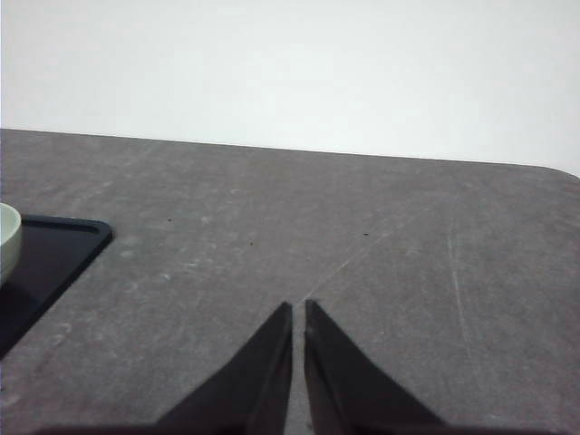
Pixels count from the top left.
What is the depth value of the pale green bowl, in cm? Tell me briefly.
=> That's 33.1 cm.
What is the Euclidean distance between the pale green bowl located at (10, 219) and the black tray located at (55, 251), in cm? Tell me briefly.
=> I'd say 7.0 cm.
